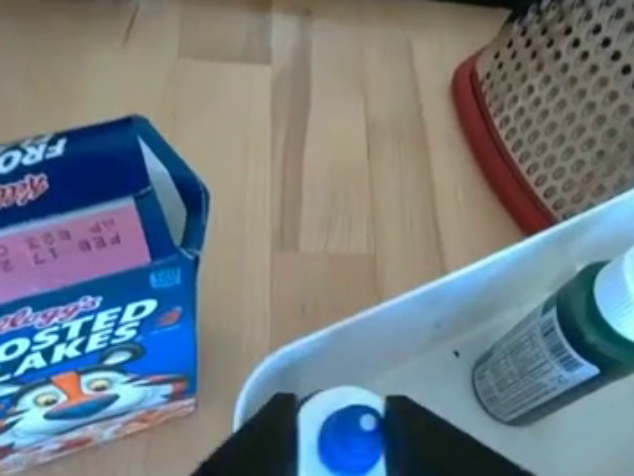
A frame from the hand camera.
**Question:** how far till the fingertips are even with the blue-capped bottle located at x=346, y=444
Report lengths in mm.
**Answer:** About 8 mm

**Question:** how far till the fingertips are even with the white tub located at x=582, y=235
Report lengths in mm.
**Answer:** About 96 mm

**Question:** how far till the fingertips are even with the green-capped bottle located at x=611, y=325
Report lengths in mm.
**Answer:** About 61 mm

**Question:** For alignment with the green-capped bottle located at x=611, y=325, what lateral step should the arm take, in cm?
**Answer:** Right by 8.2 cm

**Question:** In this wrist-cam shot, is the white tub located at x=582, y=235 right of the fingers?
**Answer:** Yes

